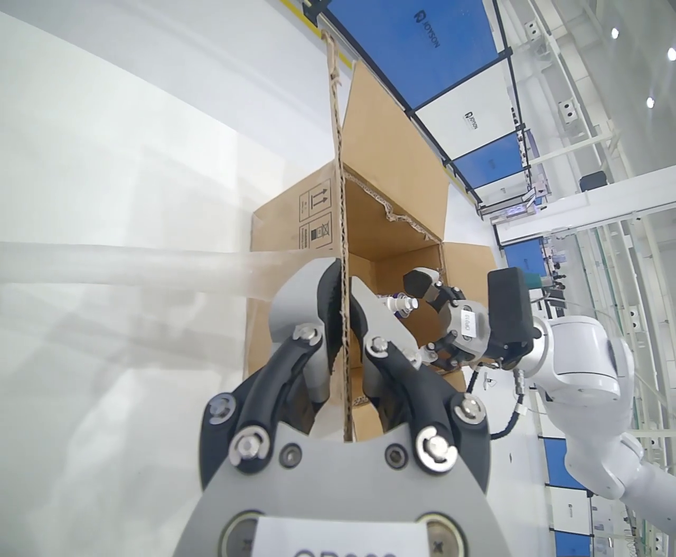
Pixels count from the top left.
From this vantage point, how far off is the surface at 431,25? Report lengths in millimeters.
1828 millimeters

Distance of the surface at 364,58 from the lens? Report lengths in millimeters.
2086 millimeters

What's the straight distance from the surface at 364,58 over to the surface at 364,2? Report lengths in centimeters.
42.0 centimeters

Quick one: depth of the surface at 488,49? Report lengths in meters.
2.005 meters

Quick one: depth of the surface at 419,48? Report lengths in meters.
2.018 meters

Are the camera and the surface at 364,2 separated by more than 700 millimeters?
Yes

